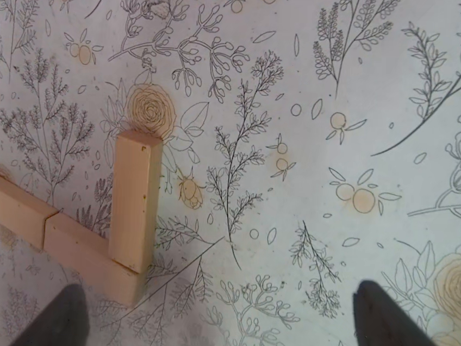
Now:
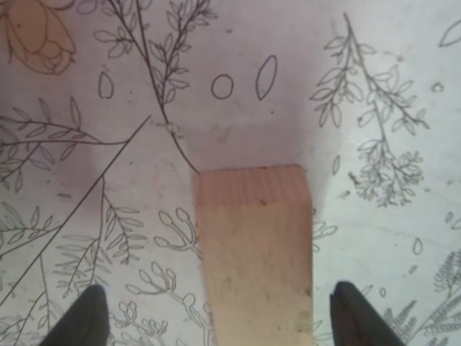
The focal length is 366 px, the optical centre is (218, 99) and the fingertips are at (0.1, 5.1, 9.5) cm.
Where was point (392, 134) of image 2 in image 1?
[324, 278]
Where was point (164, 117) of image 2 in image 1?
[229, 238]
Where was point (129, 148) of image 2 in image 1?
[214, 247]
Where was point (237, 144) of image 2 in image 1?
[257, 260]
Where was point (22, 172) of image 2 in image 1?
[170, 242]
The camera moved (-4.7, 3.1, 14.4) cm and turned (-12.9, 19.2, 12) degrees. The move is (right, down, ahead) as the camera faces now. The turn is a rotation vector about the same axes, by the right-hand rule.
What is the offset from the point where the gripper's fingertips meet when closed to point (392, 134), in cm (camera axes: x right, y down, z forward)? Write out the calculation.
Same point in image 1: (324, 278)
Lens distortion: small
Corrected for the turn = (324, 278) rotated by (12.9, -19.2, -12) degrees = (218, 168)
Disparity in x = 218 - 392 = -174 px
Pixels from centre = 218 - 218 = 0 px
Depth = (focal length * move right - pixels from centre * move ahead) / disparity = (366 * (-4.7) - 0 * 14.4) / (-174) = (-1720.2 - 0) / (-174) = -1720.2 / (-174) = 9.9 cm
Right of the camera = (x - centre x) * depth / focal length = (392 - 218) * 9.9 / 366 = 4.7 cm
Down from the camera = (y - centre y) * depth / focal length = (134 - 99) * 9.9 / 366 = 0.9 cm
From the fingertips = (right, down, depth) - fingertips = (4.7, 0.9, 9.9) - (0.1, 5.1, 9.5) = (4.6, -4.2, 0.4) cm
Between the fingers? no
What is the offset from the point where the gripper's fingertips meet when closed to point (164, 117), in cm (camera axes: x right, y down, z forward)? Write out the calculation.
Same point in image 1: (229, 238)
Lens distortion: small, but non-square pixels can throw off triangulation
Estimated depth ~ 10.0 cm
Right of the camera = (x - centre x) * depth / focal length = (164 - 218) * 10.0 / 366 = -1.5 cm
Down from the camera = (y - centre y) * depth / focal length = (117 - 99) * 10.0 / 366 = 0.5 cm
From the fingertips = (right, down, depth) - fingertips = (-1.5, 0.5, 10.0) - (0.1, 5.1, 9.5) = (-1.6, -4.6, 0.5) cm
Between the fingers? no
